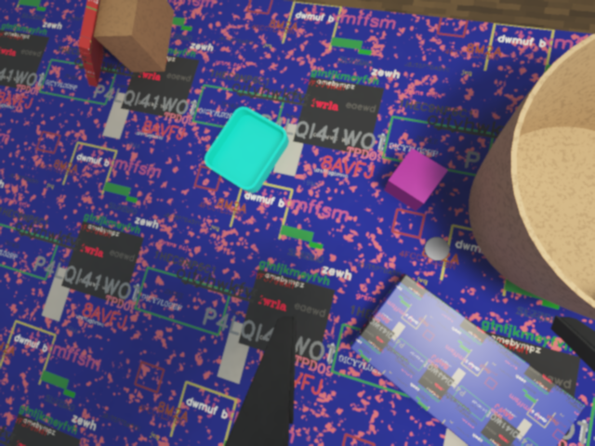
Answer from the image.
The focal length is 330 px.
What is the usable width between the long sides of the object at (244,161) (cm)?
6
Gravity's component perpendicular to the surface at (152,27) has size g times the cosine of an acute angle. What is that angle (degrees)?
90
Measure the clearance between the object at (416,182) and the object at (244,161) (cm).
10
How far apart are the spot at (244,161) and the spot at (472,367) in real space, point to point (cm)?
26
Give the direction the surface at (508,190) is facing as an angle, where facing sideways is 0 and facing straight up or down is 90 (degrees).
4
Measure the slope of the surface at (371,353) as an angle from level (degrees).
0
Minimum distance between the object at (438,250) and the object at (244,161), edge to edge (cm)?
16
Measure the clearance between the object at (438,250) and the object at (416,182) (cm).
3
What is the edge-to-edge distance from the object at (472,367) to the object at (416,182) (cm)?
6
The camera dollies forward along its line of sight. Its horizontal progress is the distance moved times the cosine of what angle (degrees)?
78
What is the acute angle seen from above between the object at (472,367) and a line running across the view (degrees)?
38
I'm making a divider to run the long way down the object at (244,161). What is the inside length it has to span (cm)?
6
